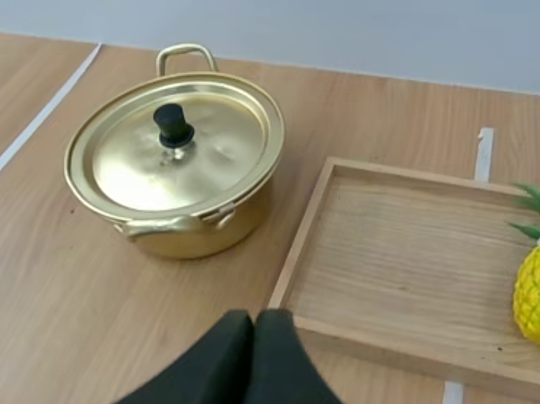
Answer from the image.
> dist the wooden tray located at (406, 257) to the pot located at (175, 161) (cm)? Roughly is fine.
19
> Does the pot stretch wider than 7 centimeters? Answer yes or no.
yes
